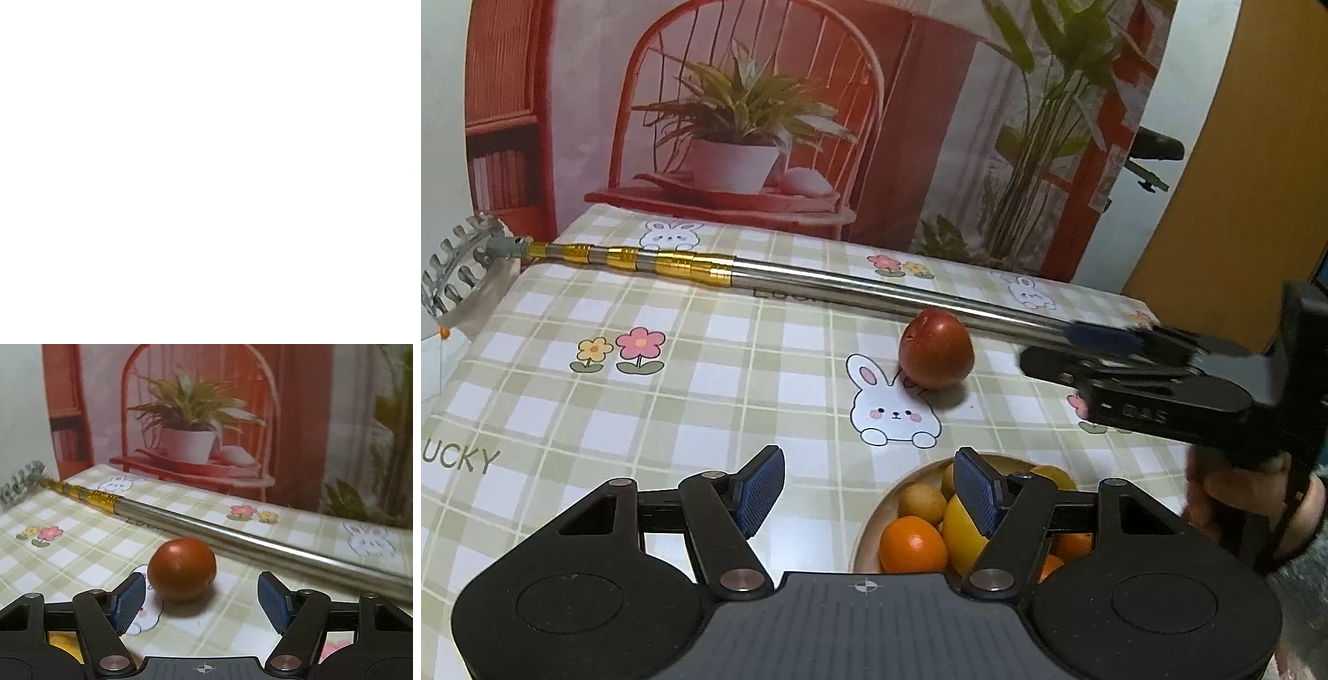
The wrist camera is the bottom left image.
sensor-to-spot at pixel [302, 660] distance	0.06 meters.
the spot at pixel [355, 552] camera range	0.36 meters.
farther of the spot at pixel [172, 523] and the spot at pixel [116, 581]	The spot at pixel [172, 523].
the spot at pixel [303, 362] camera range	0.52 meters.
